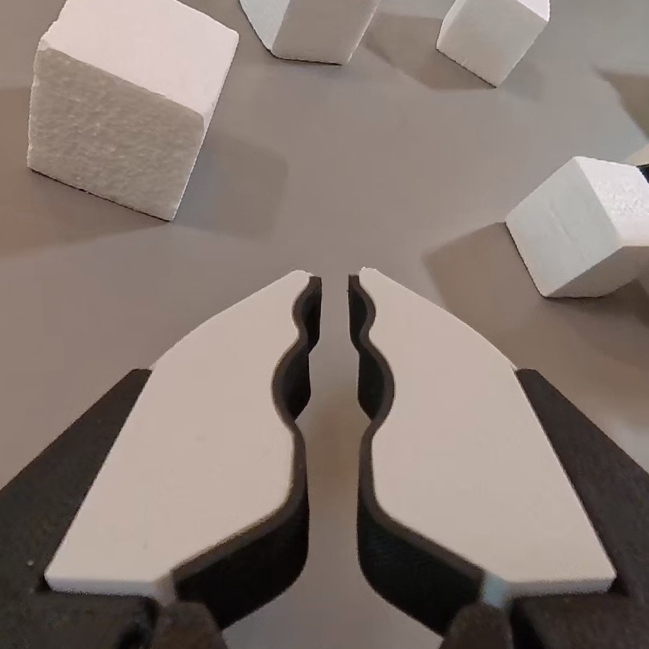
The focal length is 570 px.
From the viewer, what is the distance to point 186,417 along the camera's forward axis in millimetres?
86

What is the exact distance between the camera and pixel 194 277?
0.646 ft

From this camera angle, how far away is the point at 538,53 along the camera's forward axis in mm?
431

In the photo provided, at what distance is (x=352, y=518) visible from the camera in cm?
17.7

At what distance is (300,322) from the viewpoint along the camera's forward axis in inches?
4.26

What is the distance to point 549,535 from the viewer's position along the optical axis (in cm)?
6.8

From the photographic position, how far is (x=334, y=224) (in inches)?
9.42

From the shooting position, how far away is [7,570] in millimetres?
66

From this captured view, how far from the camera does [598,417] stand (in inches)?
9.79
